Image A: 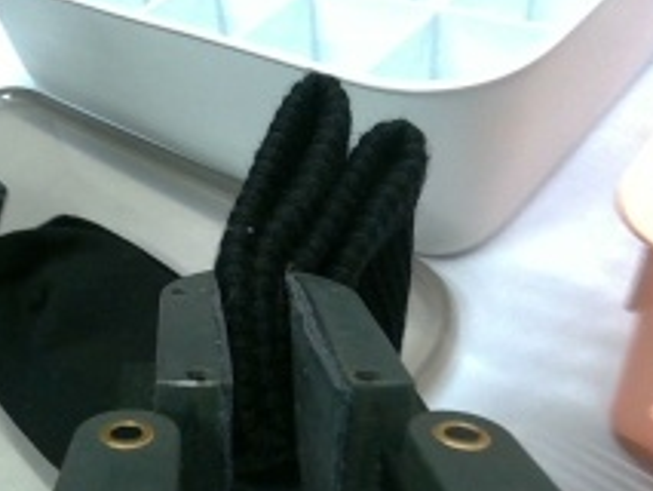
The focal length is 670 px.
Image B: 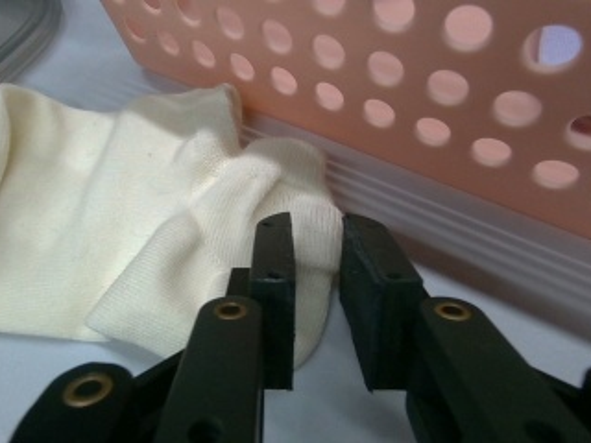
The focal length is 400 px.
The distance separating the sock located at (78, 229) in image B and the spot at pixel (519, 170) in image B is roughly 12 centimetres.
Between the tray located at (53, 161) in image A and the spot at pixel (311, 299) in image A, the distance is 27 centimetres.
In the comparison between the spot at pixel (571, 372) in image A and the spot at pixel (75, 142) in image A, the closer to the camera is the spot at pixel (571, 372) in image A.
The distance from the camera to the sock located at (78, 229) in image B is 12 centimetres.
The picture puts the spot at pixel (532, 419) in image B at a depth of 5 centimetres.
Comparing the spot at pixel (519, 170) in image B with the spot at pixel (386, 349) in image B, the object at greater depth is the spot at pixel (519, 170) in image B.
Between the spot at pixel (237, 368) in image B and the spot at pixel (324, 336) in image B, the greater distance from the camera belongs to the spot at pixel (324, 336) in image B.
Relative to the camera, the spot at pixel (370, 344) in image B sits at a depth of 7 centimetres.
